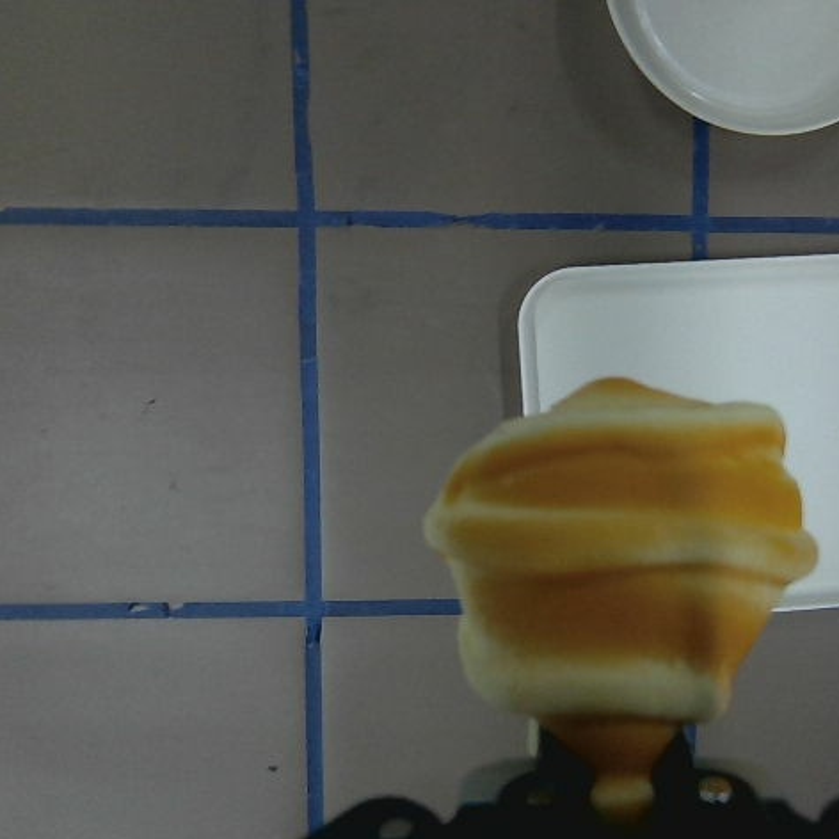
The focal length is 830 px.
The sideways and vertical offset from the gripper's axis to the plate at x=758, y=66 is 111 mm to the right and 235 mm up.
The plate at x=758, y=66 lies ahead of the gripper tips, along the gripper axis, by 350 mm.
